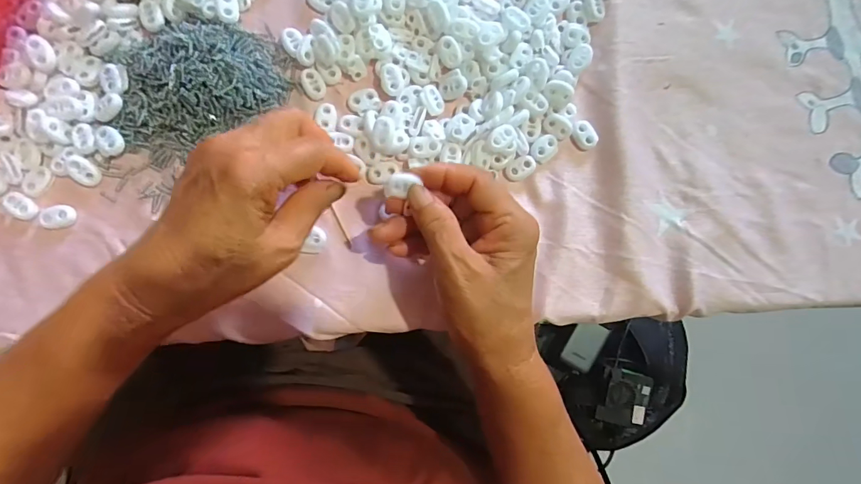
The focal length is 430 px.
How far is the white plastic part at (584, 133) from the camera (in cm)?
32.3
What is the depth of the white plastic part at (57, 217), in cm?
29.6
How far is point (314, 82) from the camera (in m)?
0.31
